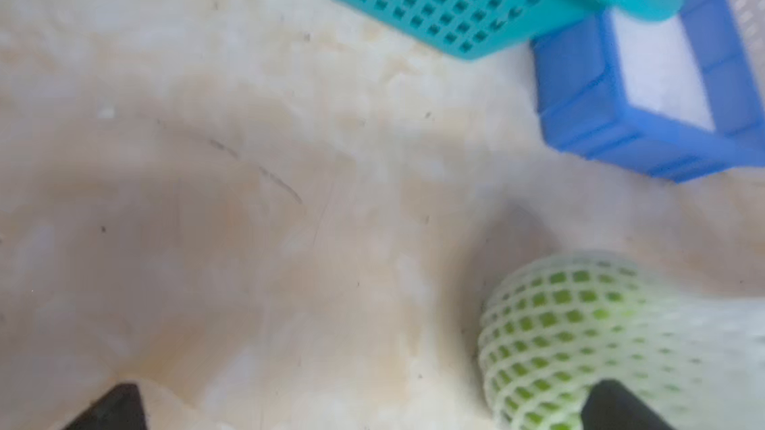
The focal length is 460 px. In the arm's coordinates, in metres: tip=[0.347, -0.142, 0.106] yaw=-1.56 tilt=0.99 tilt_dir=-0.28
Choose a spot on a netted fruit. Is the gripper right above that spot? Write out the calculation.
Netted fruit: pixel (585, 347)
Where the gripper would land: (266, 401)
Error right in the picture ≈ 0.098 m
Error up in the picture ≈ 0.016 m
Picture right, in the arm's axes = (cos(yaw), sin(yaw)) = (cos(-1.56), sin(-1.56)) = (0.011, -1.000)
Picture up, in the arm's axes = (-sin(yaw), cos(yaw)) = (1.000, 0.011)
Move = error right × picture right + error up × picture up = 0.098 × (0.011, -1.000) + 0.016 × (1.000, 0.011) = (0.017, -0.098) m
New position = tip + move = (0.347, -0.142) + (0.017, -0.098) = (0.364, -0.240) m
Length of the move = √(0.017² + (-0.098)²) = 0.099 m
Lined up (within 0.02 m)? 0.099 ≥ 0.02, so no
